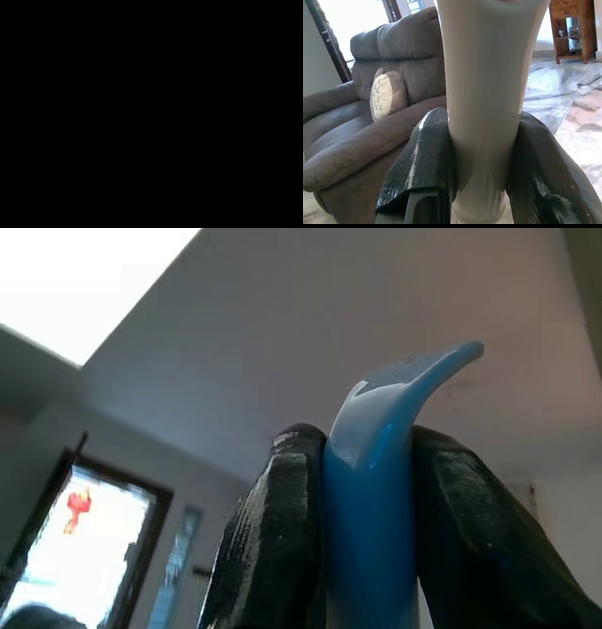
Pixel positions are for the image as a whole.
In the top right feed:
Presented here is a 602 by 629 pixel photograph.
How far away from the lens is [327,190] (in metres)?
0.859

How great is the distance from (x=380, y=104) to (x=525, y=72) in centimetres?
116.9

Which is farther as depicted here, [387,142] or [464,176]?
[387,142]

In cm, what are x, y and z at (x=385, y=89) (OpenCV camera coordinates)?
(-30.7, -10.3, 119.2)

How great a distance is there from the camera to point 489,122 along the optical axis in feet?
0.225

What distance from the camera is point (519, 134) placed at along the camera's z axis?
8.0 centimetres

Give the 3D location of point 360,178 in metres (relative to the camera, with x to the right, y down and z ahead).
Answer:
(-0.318, 0.228, 0.907)

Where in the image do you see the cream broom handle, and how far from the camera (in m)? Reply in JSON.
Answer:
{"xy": [482, 77], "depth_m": 0.061}

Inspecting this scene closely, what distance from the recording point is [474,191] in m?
0.086

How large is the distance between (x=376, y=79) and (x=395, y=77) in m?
0.108

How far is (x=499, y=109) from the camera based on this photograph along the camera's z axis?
0.220ft

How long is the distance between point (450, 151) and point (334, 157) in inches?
35.58

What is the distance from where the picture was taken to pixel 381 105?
1177 millimetres

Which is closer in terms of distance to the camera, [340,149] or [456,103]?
[456,103]

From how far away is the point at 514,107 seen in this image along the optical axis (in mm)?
69

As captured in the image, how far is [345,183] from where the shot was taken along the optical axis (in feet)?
2.893

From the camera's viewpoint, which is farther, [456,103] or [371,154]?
[371,154]
